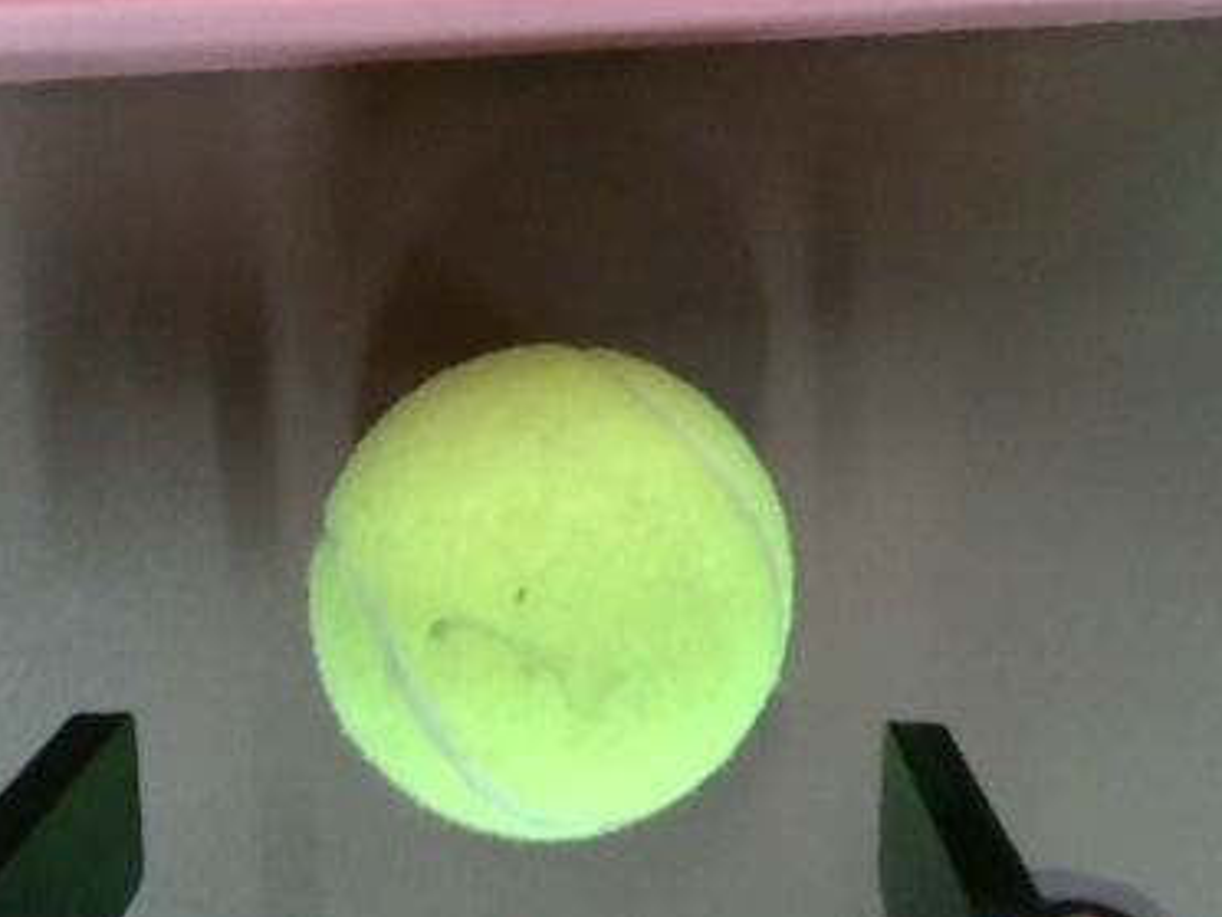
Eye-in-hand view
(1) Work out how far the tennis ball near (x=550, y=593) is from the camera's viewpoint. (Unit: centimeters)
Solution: 14.7 centimeters
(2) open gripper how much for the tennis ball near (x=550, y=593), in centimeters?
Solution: 6.1 centimeters
